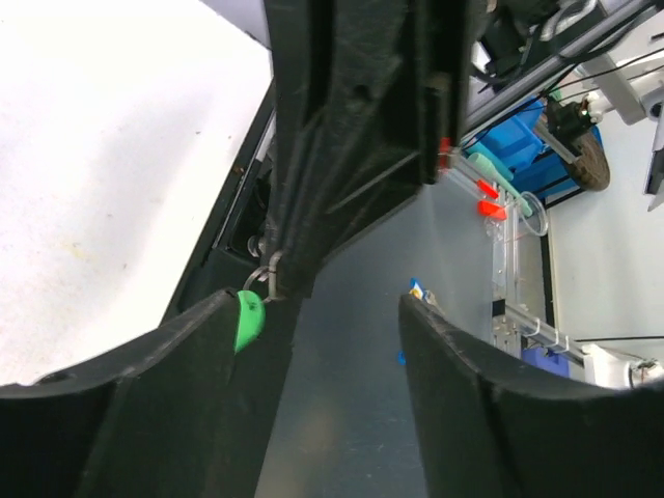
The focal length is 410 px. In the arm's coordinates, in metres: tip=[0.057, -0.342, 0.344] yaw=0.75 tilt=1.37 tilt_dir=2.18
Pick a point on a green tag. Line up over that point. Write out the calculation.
Green tag: at (252, 308)
Going straight down, the gripper lands at: (140, 389)
Offset right in the picture ≈ -0.014 m (measured parallel to the ground, though from here the point appears right of the landing spot)
Offset up in the picture ≈ 0.002 m
Picture right, in the arm's axes = (cos(yaw), sin(yaw)) = (cos(0.75), sin(0.75)) = (0.732, 0.682)
Picture up, in the arm's axes = (-sin(yaw), cos(yaw)) = (-0.682, 0.732)
Move = offset right · picture right + offset up · picture up = -0.014 · (0.732, 0.682) + 0.002 · (-0.682, 0.732) = (-0.012, -0.008) m
Goal = tip + move = (0.057, -0.342) + (-0.012, -0.008) = (0.045, -0.350) m
Length of the move = √((-0.012)² + (-0.008)²) = 0.014 m
Lined up to begin with (within 0.02 m)? 0.014 < 0.02, so yes
